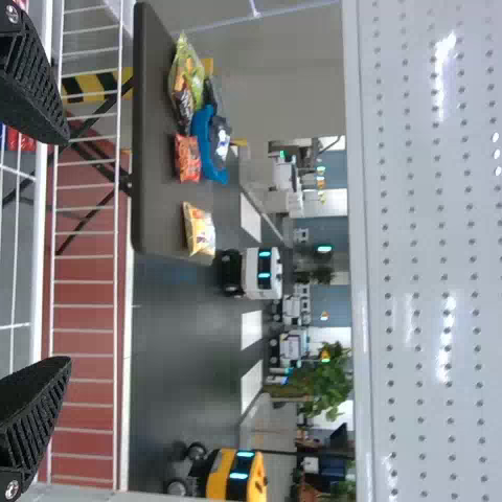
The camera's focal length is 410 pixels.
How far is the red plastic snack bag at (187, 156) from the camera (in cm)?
142.1
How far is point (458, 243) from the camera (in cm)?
37.5
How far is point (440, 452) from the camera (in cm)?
36.3
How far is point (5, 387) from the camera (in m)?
0.133
